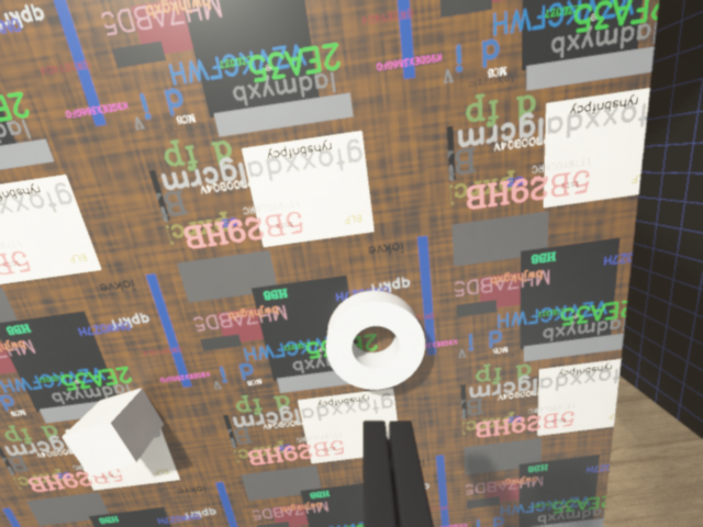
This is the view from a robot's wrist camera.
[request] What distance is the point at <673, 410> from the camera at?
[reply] Close to 58.2 centimeters.
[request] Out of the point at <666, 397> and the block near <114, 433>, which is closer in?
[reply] The block near <114, 433>, I think.
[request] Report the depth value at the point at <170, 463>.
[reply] Close to 26.7 centimeters.
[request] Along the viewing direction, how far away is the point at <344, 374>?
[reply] Around 22.4 centimeters.
